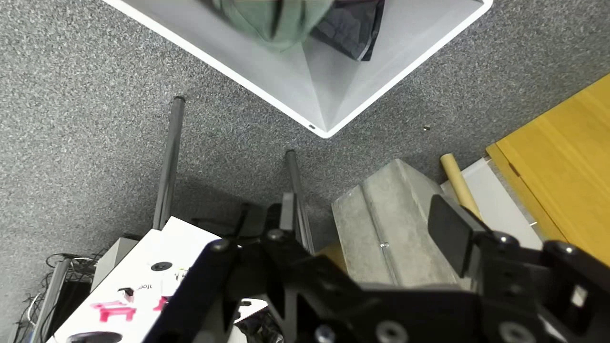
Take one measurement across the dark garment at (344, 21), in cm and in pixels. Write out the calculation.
Actual size ≈ 12.7 cm
Endpoints: (324, 15), (378, 32)
Size in pixels = √((378 − 324)² + (32 − 15)²) = 57 px
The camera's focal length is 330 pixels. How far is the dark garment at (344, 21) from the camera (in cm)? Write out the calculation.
Distance = focal length × actual size / size in pixels = 330 × 12.7 / 57 = 73.5 cm
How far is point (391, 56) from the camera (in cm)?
66.6
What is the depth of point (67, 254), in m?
2.31
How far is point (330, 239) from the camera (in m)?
2.75
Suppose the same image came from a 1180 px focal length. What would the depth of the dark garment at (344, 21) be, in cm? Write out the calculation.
Distance = focal length × actual size / size in pixels = 1180 × 12.7 / 57 = 262.9 cm
